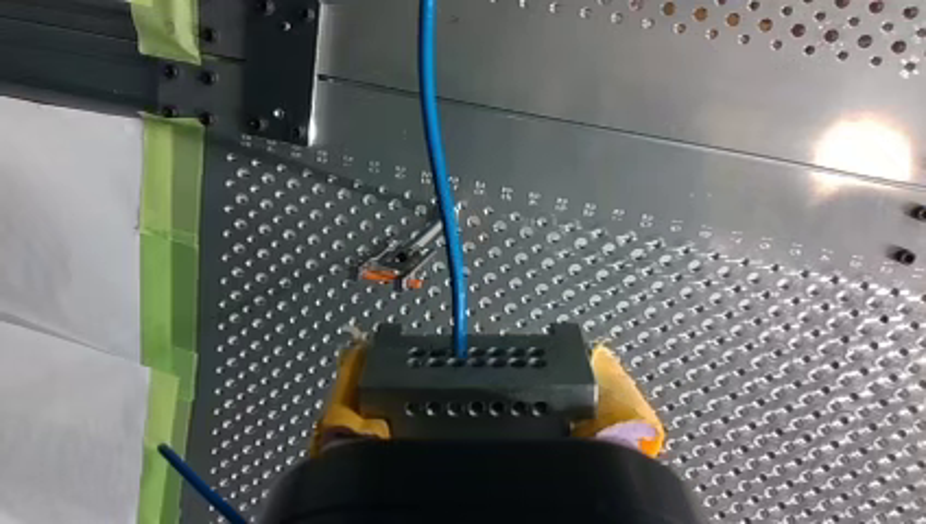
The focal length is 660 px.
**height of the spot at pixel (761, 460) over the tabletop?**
0.000 m

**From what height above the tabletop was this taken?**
0.466 m

